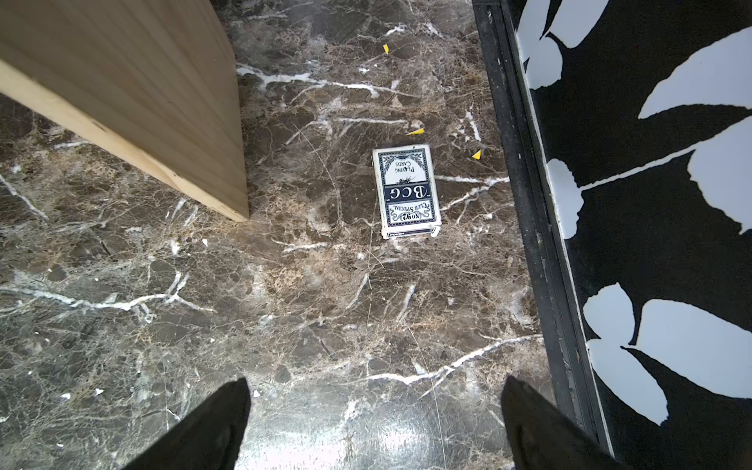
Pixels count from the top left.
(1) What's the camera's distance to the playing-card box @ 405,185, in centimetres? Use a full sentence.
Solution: The depth of the playing-card box @ 405,185 is 29.3 cm.
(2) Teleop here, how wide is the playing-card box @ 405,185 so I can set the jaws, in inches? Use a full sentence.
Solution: Edge to edge, the playing-card box @ 405,185 spans 2.6 in.
